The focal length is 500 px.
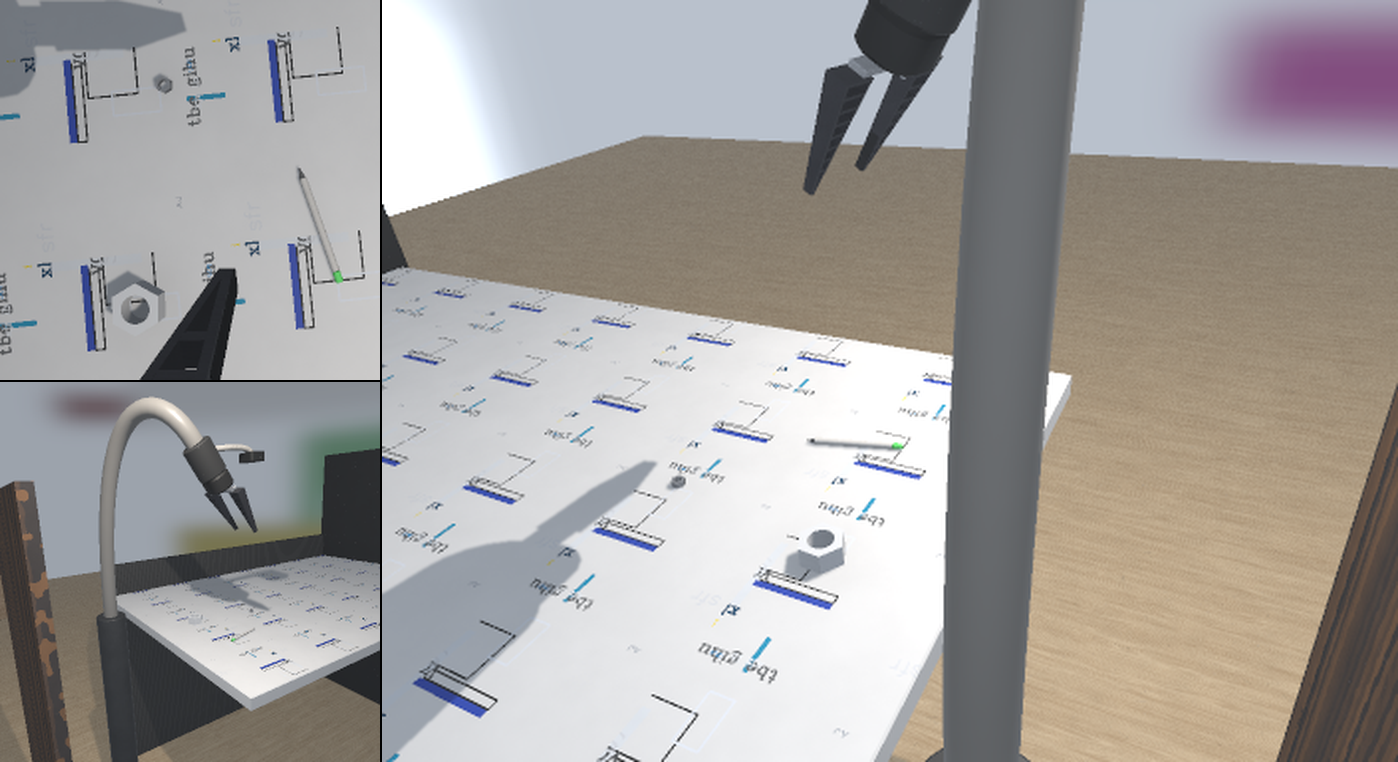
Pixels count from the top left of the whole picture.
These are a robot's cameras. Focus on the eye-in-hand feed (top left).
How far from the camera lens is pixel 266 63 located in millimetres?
445

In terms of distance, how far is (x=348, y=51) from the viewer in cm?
42.7

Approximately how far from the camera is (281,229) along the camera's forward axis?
1.444ft

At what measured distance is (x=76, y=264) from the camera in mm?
486

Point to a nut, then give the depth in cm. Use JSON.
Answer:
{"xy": [125, 310], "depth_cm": 46.3}

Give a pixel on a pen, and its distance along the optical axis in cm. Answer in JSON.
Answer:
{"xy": [320, 227], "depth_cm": 42.4}
